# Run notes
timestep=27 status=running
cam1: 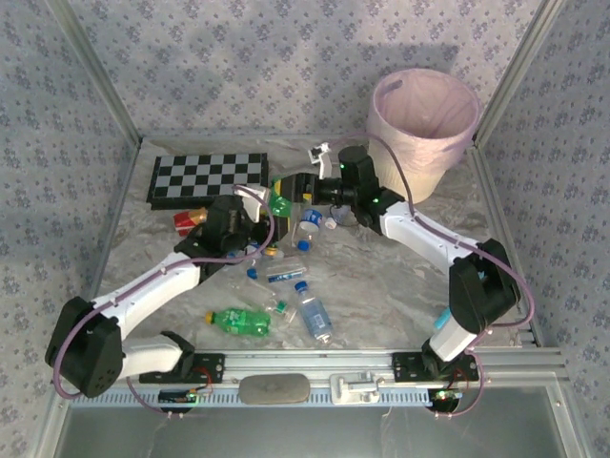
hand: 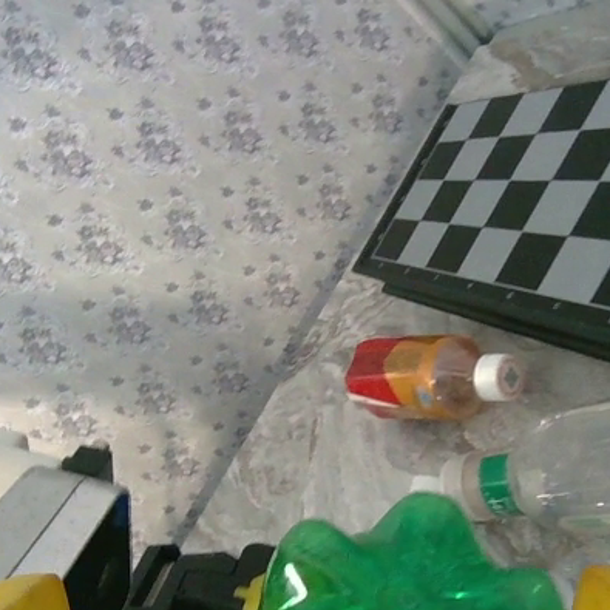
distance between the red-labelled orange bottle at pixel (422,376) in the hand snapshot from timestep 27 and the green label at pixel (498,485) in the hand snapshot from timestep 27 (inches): 3.9
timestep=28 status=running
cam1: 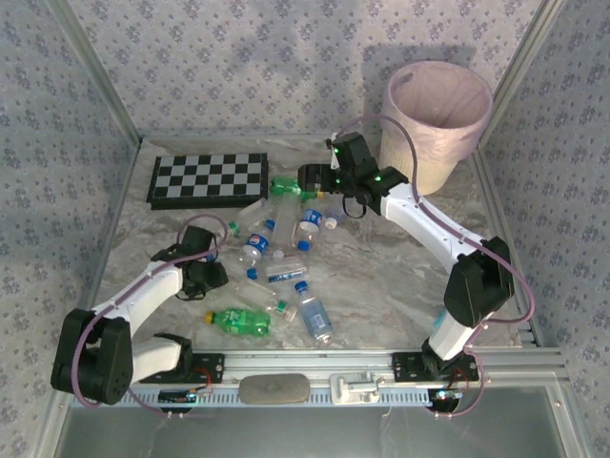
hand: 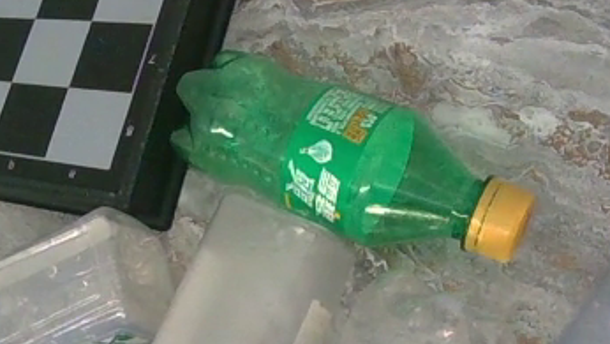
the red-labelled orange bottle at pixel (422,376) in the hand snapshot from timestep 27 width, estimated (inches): 2.2
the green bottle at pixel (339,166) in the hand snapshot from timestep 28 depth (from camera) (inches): 10.7
